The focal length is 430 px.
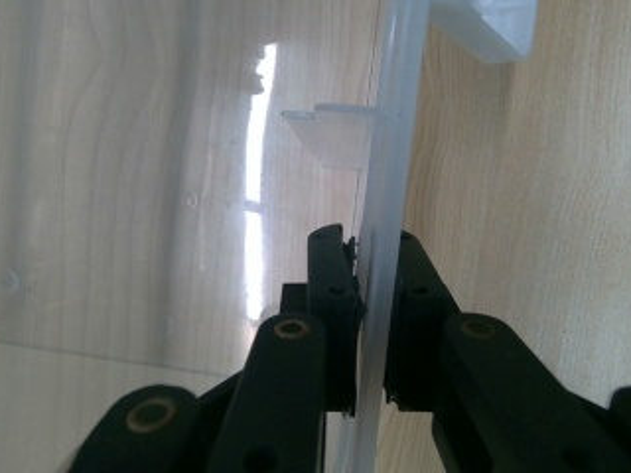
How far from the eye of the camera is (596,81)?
0.161m

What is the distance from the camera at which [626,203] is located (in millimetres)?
163

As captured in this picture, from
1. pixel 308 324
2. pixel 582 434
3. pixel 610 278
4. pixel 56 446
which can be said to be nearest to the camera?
pixel 582 434

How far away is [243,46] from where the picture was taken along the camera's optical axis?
17.2 centimetres

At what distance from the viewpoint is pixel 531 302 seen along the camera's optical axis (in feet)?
0.551

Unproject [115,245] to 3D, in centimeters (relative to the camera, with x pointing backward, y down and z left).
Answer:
(-18.2, 0.4, 8.5)

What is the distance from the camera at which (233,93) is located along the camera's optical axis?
17.4cm

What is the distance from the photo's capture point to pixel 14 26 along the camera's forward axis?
0.180 m

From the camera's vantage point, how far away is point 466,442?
65 mm

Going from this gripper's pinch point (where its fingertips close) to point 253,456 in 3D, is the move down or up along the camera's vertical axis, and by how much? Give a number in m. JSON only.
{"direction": "down", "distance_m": 0.018}

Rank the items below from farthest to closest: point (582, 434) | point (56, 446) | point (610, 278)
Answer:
point (56, 446) > point (610, 278) > point (582, 434)

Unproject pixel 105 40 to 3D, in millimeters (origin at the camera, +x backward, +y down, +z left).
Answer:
(-177, -82, 87)

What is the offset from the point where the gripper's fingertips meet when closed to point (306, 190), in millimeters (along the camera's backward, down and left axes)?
(-60, -26, 13)

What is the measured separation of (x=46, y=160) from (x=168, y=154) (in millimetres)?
55

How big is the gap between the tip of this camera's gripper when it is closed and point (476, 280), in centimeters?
7.9

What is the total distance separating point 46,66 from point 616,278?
0.247 meters

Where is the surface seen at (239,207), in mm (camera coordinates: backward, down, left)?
(-176, -12, 31)

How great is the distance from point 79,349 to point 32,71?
0.121 m

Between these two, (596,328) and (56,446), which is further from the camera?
(56,446)

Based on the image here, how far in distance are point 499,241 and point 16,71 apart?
21.3cm

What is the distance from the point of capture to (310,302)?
0.080m

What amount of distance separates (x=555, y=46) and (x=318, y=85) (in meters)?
0.091

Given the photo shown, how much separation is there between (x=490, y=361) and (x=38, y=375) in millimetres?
199

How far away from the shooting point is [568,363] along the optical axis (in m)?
0.168

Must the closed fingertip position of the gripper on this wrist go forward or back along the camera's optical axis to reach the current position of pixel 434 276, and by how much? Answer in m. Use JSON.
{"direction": "back", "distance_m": 0.029}

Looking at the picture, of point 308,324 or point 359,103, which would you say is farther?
point 359,103
